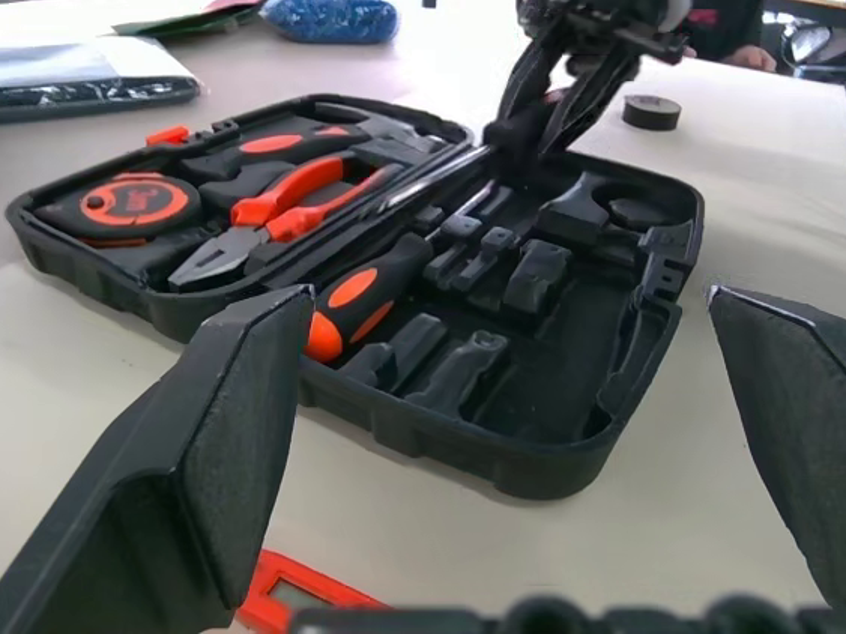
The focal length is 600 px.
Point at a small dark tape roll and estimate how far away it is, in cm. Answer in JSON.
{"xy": [652, 111], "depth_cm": 51.2}
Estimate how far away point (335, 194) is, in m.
0.32
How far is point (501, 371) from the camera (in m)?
0.22
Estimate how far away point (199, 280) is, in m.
0.24
